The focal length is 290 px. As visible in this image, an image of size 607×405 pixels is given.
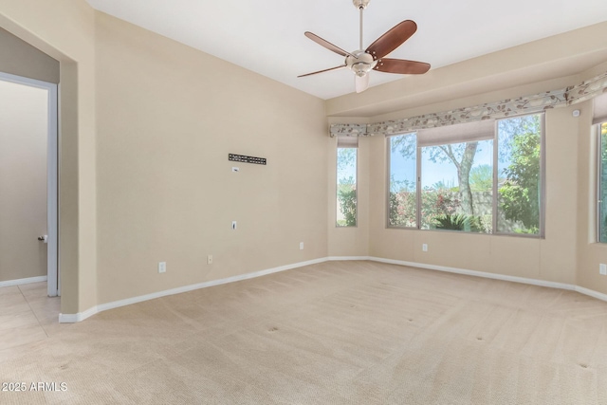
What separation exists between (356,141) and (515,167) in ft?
8.55

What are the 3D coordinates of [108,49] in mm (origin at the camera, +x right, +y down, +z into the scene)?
(-2033, -1593, 3055)

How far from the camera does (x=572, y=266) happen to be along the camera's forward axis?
12.5 ft

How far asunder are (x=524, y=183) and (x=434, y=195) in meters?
1.25

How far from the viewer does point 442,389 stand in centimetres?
180

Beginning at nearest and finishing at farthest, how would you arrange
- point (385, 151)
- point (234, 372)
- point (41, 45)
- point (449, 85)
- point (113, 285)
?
point (234, 372) < point (41, 45) < point (113, 285) < point (449, 85) < point (385, 151)

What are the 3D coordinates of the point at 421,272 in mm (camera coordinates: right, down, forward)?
(1912, 1137, 4742)

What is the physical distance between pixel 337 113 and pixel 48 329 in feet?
16.3

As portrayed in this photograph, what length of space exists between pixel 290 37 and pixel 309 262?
3.56 m

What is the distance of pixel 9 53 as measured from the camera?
3.21m

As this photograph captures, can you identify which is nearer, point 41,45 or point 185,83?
point 41,45

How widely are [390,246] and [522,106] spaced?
2.92m

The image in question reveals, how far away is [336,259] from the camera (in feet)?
18.5

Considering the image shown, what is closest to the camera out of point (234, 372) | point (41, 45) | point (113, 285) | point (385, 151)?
point (234, 372)

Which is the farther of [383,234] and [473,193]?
[383,234]

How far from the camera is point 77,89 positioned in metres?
2.76

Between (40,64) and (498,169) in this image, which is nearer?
(40,64)

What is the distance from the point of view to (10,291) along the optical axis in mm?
3650

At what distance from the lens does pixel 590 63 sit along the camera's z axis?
11.1 ft

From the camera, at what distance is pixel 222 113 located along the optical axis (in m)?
4.02

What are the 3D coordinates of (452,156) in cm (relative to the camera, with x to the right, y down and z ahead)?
(247, -75, 485)

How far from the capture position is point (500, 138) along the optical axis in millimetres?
4375

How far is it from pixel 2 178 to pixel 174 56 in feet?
9.50
